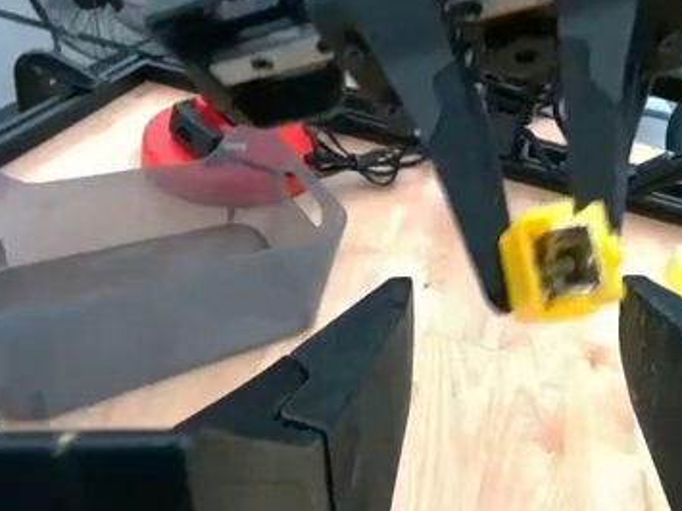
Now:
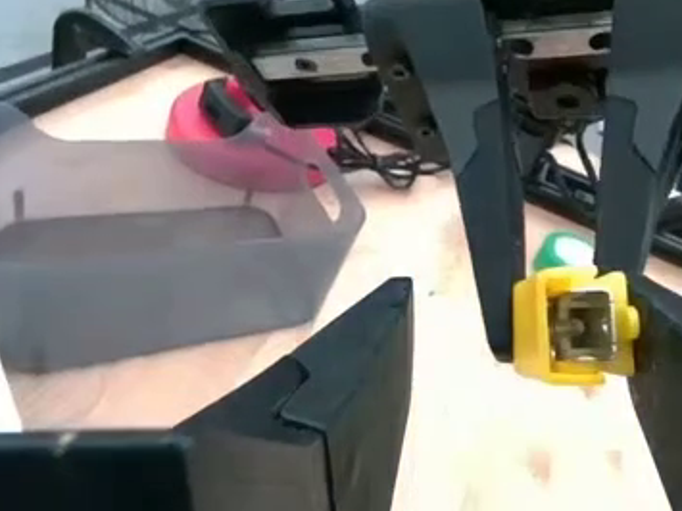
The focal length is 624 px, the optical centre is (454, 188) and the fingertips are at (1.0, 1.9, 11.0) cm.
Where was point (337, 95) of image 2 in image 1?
[297, 86]
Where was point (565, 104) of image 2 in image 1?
[525, 59]
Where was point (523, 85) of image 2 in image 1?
[480, 47]
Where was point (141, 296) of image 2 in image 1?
[131, 328]
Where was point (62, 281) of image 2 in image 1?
[48, 324]
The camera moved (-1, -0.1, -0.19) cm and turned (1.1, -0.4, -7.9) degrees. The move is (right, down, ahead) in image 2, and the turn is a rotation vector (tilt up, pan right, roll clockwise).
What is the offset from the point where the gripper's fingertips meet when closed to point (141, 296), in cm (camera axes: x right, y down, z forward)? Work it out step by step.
In image 1: (131, 328)
Lens distortion: small
Without the rotation = (131, 328) rotated by (-1.1, 0.4, 7.9) degrees = (118, 295)
Parallax in x = 118 − 141 = -23 px
Pixels from centre = 118 − 454 = -336 px
Depth = (focal length × move right − pixels from centre × move ahead) ÷ parallax = (624 × (-1) − (-336) × (-0.19)) ÷ (-23) = (-624 − 63.84) ÷ (-23) = -687.84 ÷ (-23) = 29.9 cm
Right of the camera = (x − centre x) × depth ÷ focal length = (141 − 454) × 29.9 ÷ 624 = -15.0 cm
Down from the camera = (y − centre y) × depth ÷ focal length = (296 − 188) × 29.9 ÷ 624 = 5.2 cm
From the fingertips = (right, down, depth) − fingertips = (-15.0, 5.2, 29.9) − (1.0, 1.9, 11.0) = (-16.0, 3.3, 18.9) cm
If I closed now, would that point be between the fingertips? no
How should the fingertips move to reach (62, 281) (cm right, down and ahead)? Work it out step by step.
In image 1: (48, 324)
Lens distortion: small
Without the rotation = (48, 324) rotated by (-1.1, 0.4, 7.9) degrees = (37, 279)
Parallax in x = 37 − 62 = -25 px
Pixels from centre = 37 − 454 = -417 px
Depth = (focal length × move right − pixels from centre × move ahead) ÷ parallax = (624 × (-1) − (-417) × (-0.19)) ÷ (-25) = (-624 − 79.23) ÷ (-25) = -703.23 ÷ (-25) = 28.1 cm
Right of the camera ≈ -17.9 cm
Down from the camera ≈ 4.2 cm
From the fingertips = (right, down, depth) − fingertips = (-17.9, 4.2, 28.1) − (1.0, 1.9, 11.0) = (-18.9, 2.3, 17.1) cm
If I closed now, would that point be between the fingertips? no
